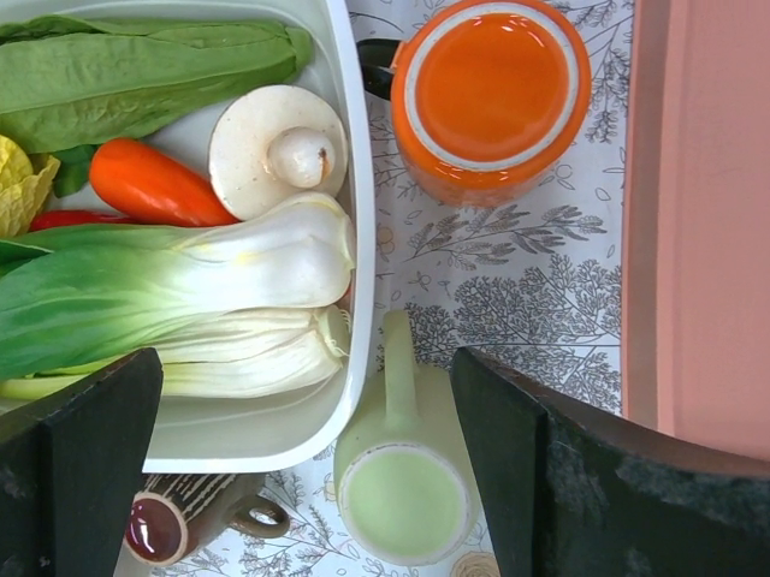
Moving a pointer leftward across the image, is the orange mug seen at <485, 81> reached after the brown striped mug seen at <188, 505>?
=> no
Reading the image line by line, starting at the top like a page of text, which of the pale green mug seen at <407, 498> or the orange mug seen at <485, 81> comes later?
=> the pale green mug
In the camera's view, would moving the gripper a little to the right bring it sideways nearer to the pale green mug seen at <407, 498>?
=> yes
To slide the orange mug seen at <485, 81> until it touches the brown striped mug seen at <188, 505>, which way, left or right, must the orange mug seen at <485, 81> be pushed as seen in the image?
=> left
Would the pink tray seen at <718, 179> sit on the right once the photo is rotated through 180 degrees?
=> no
